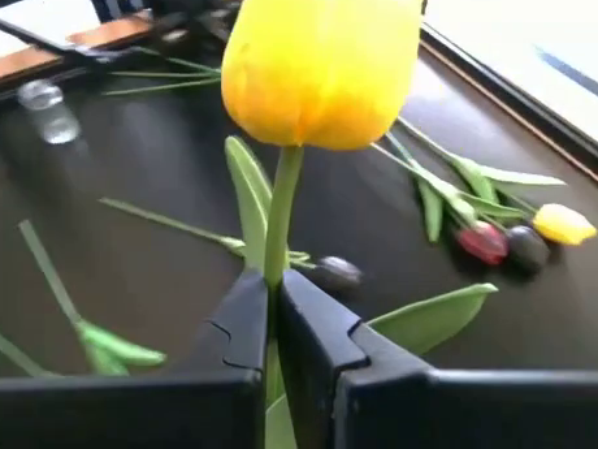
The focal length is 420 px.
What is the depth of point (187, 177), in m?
0.56
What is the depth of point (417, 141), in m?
0.55
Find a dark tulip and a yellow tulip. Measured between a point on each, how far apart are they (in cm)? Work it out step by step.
Dark tulip: pixel (527, 245), depth ≈ 40.7 cm
Yellow tulip: pixel (562, 225), depth ≈ 41.3 cm
Offset across the image ≈ 4.4 cm
Depth offset = 41.3 - 40.7 = 0.6 cm
Straight-line distance = √(offset across the image² + depth offset²) = √(4.4² + 0.6²) = 4.4 cm
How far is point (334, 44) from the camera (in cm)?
8.9
